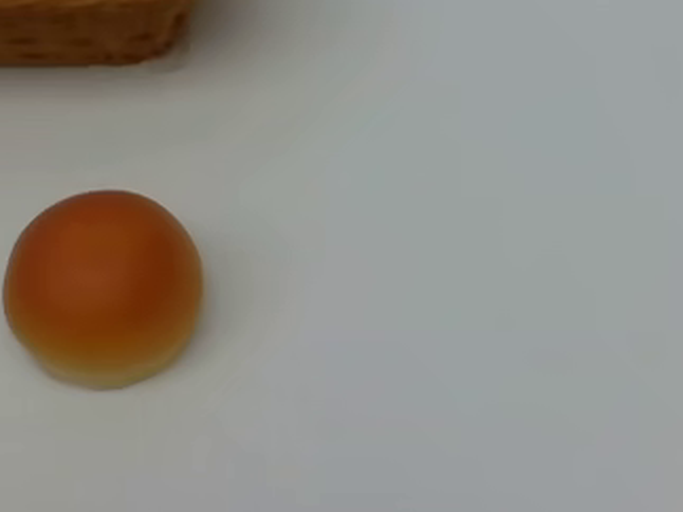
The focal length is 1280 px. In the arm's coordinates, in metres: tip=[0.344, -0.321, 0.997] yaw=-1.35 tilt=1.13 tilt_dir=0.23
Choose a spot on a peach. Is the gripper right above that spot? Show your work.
Peach: pixel (100, 288)
Where the gripper would land: below the image
Error right in the image ≈ -0.071 m
Error up in the image ≈ 0.188 m
Image right, in the arm's axes = (cos(yaw), sin(yaw)) = (cos(-1.35), sin(-1.35)) = (0.219, -0.976)
Image up, in the arm's axes = (-sin(yaw), cos(yaw)) = (0.976, 0.219)
Move = error right × image right + error up × image up = -0.071 × (0.219, -0.976) + 0.188 × (0.976, 0.219) = (0.168, 0.110) m
Goal = tip + move = (0.344, -0.321) + (0.168, 0.110) = (0.512, -0.211) m
Distance to move = √(0.168² + 0.110²) = 0.201 m
Lined up (within 0.02 m)? 0.201 ≥ 0.02, so no
